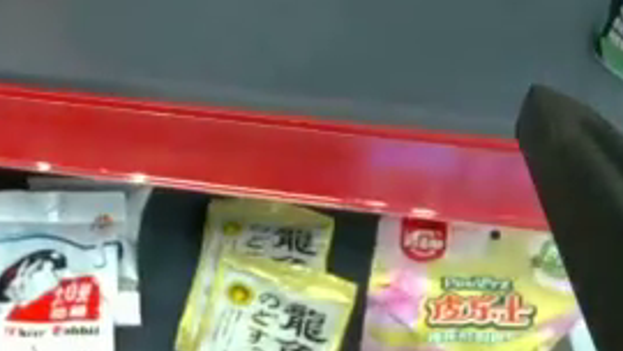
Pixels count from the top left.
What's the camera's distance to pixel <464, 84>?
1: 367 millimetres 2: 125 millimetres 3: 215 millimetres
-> 1
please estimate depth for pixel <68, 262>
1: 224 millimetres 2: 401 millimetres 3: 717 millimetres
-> 3
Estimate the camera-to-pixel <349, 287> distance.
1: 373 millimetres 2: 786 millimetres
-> 2
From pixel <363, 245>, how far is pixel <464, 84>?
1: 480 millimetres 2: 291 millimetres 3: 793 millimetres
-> 1
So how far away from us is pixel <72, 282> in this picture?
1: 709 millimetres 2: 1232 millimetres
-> 1
